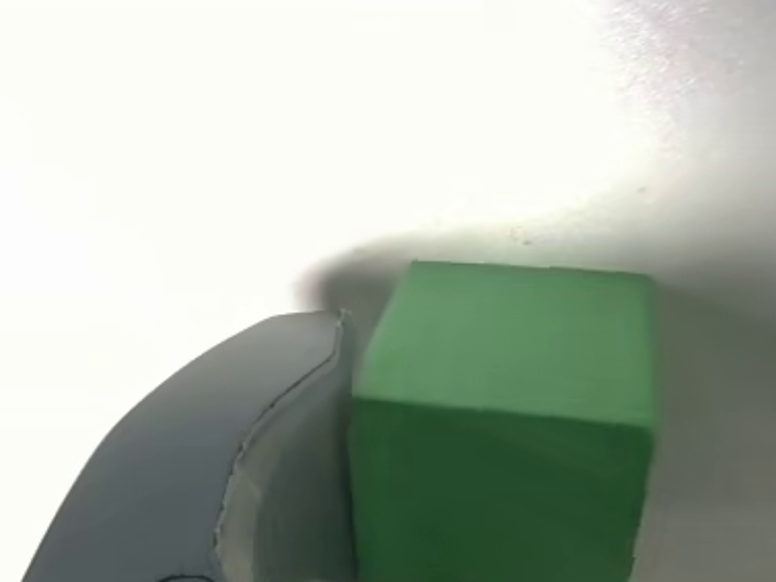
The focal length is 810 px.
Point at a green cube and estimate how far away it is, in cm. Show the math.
Position in the image: (505, 402)
Edge pixels: (353, 415), (650, 458)
Size in the image = sqrt((650 - 353)^2 + (458 - 415)^2) = 300 px
True size: about 3.8 cm
Depth = focal length * true size / size in the image = 810 * 3.8 / 300 = 10.3 cm
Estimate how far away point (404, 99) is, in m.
0.12
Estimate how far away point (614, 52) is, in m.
0.11
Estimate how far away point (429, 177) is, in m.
0.13
